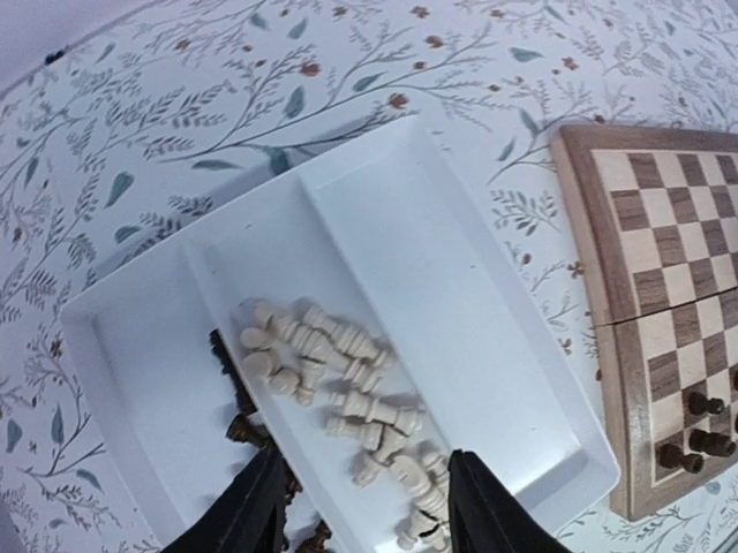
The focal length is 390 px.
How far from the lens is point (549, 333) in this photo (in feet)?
0.663

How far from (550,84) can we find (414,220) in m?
0.179

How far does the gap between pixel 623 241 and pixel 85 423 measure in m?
0.395

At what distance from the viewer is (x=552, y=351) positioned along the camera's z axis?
209mm

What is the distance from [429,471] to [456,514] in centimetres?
14.0

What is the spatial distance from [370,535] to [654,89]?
1.480 ft

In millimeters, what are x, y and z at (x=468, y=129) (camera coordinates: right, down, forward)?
(75, -103, 268)

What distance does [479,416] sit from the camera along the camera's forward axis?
224 mm

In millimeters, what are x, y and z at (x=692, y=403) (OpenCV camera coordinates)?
(230, 94, 200)

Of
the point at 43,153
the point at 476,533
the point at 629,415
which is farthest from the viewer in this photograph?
the point at 43,153

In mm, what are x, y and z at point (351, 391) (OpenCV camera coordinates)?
(-8, 68, 217)

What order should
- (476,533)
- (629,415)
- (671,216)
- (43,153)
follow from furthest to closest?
1. (43,153)
2. (671,216)
3. (629,415)
4. (476,533)

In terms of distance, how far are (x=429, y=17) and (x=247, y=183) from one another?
21.5cm

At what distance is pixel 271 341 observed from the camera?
219 millimetres

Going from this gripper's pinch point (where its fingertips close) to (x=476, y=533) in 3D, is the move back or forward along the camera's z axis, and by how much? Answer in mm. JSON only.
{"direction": "back", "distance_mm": 26}

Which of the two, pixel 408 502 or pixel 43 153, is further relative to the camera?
pixel 43 153

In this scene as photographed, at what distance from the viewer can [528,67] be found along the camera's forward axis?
0.931 ft

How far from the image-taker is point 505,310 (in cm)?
23.9

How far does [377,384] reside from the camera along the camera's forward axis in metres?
0.215

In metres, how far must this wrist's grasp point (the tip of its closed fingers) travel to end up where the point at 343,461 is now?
0.137

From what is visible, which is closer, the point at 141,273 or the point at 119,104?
the point at 141,273

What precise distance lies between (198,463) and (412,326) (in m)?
0.162

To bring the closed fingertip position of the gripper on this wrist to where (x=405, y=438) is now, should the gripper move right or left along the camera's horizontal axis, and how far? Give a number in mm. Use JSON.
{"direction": "right", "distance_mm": 22}

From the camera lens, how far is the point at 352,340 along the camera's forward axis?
21.9 centimetres

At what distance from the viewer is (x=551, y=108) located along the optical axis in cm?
27.5

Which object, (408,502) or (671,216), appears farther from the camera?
(671,216)

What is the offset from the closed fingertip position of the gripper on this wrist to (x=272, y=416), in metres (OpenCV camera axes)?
(-0.052, 0.029, 0.110)
